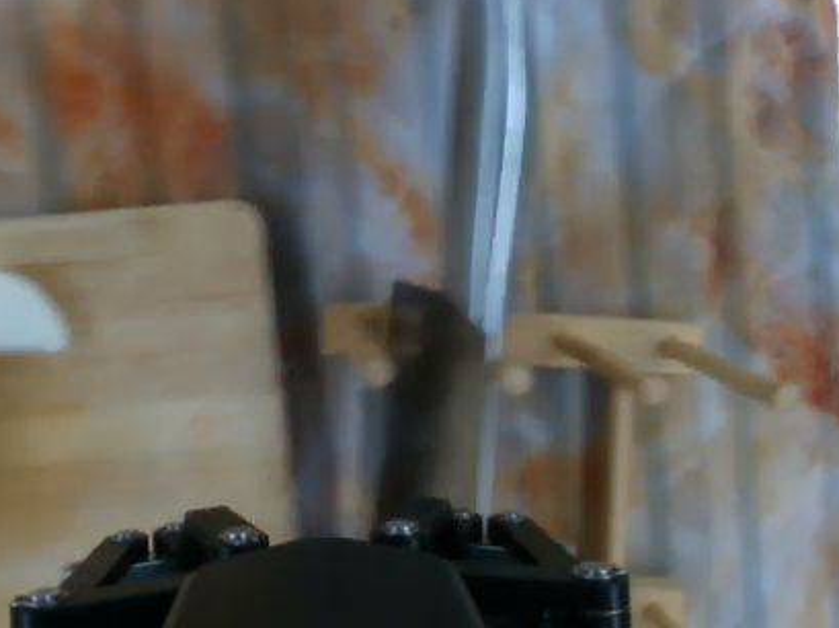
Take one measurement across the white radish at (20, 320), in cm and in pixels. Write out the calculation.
True size ≈ 3.0 cm
Edge pixels: (20, 276), (20, 351)
Size in the image = 351 - 276 = 75 px
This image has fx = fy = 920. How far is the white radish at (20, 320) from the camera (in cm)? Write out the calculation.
Distance from the camera = focal length * true size / size in the image = 920 * 3.0 / 75 = 36.8 cm
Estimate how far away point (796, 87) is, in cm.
39.5
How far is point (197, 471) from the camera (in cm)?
37.7
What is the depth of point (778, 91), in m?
0.40
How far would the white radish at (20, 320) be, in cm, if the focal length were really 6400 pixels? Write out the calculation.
Distance from the camera = focal length * true size / size in the image = 6400 * 3.0 / 75 = 256.0 cm
